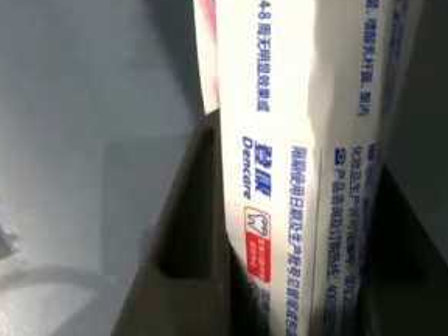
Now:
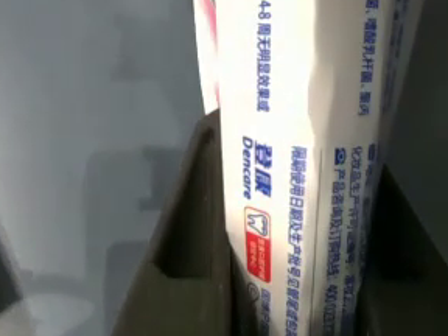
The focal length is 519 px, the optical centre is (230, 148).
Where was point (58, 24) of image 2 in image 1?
out of view
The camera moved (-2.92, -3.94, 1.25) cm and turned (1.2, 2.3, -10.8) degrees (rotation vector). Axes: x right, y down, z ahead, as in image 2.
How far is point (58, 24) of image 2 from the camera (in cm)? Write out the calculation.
In image 1: out of view, so can't triangulate
Estimated depth ≈ 19.7 cm
